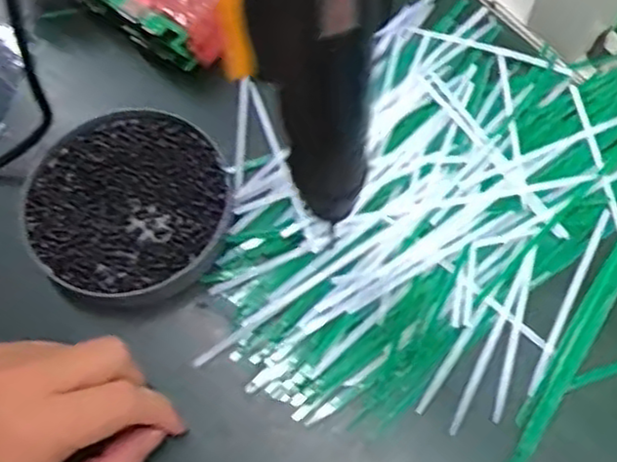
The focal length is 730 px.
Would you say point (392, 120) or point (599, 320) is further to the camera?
point (392, 120)

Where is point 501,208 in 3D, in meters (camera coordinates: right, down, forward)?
(0.106, -0.013, 0.400)

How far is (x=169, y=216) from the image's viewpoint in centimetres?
40.9

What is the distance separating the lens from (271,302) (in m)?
0.396

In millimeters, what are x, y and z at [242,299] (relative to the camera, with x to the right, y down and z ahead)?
(-36, 37, 400)

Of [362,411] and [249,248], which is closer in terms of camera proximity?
[362,411]

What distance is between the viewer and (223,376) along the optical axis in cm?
38.6

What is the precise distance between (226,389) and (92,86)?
26.8 centimetres

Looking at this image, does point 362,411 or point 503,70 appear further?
point 503,70

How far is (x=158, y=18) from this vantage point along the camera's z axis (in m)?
0.436

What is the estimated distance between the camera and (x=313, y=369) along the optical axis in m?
0.380

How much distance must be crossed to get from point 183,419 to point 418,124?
211 millimetres

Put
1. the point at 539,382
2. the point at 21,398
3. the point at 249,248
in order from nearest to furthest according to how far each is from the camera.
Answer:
the point at 21,398 < the point at 539,382 < the point at 249,248

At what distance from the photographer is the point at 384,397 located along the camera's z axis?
0.377m

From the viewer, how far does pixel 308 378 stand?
0.379 m

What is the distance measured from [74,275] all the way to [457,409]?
213mm

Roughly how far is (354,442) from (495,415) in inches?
2.85

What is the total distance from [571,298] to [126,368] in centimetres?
23.3

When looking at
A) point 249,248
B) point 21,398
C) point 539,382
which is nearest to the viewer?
point 21,398

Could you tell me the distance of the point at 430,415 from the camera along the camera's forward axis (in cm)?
37.3

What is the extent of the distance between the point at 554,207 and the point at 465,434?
0.440 feet

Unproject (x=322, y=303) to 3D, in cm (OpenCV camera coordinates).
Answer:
(0.8, 3.9, 38.8)

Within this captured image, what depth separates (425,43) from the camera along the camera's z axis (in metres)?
0.455
